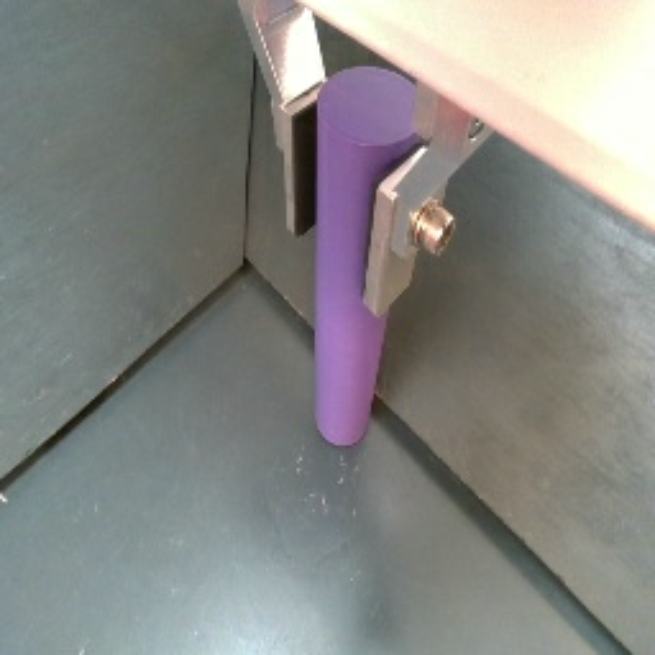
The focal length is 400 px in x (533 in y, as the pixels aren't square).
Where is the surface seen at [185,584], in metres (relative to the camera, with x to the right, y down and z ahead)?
(-0.068, 0.096, 0.200)

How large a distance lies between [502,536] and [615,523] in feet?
0.165

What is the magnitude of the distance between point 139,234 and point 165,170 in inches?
1.41

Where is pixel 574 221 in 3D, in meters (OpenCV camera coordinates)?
(0.120, -0.039, 0.188)

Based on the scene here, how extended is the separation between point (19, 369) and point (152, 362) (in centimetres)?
7.1

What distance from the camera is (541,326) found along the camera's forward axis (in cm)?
19.3

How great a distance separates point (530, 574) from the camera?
20.0 cm

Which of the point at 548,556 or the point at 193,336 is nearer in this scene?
the point at 548,556

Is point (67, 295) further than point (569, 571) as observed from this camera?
Yes

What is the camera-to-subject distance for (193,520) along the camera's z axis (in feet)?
0.705

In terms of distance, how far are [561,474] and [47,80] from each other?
12.37 inches

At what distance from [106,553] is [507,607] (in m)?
0.204

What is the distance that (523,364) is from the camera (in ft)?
0.646

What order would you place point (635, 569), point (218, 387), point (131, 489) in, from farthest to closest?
point (218, 387) → point (131, 489) → point (635, 569)

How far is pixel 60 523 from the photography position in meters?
0.215

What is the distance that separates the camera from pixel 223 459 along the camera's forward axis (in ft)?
0.758

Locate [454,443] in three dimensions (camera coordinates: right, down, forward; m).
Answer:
(0.072, 0.045, 0.213)

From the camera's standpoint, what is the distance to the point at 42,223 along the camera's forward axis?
0.740 ft

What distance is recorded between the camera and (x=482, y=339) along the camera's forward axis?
0.678ft

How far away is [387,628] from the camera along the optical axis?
19.0 centimetres

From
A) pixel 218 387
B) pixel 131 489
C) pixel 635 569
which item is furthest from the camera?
pixel 218 387

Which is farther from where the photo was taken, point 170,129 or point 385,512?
point 170,129

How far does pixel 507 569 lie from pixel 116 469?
0.709 ft
